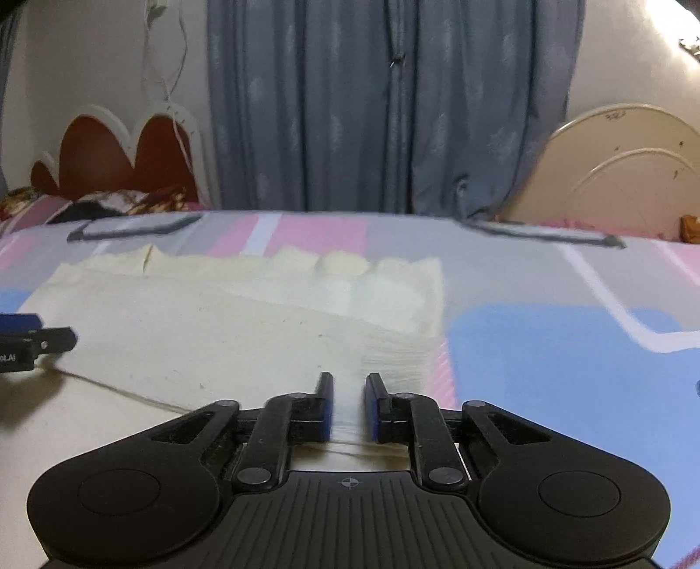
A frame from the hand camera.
From the camera's viewpoint, the closer of the spot at 487,197 and the spot at 296,272 is the spot at 296,272.
The spot at 103,399 appears at a camera distance of 0.145 m.
The spot at 492,310 and the spot at 461,160 differ in depth, and the closer of them is the spot at 492,310.
As far as I can tell, the spot at 358,275 is 0.241 m from the camera.
The spot at 335,352 has a depth from the camera of 0.156 m.
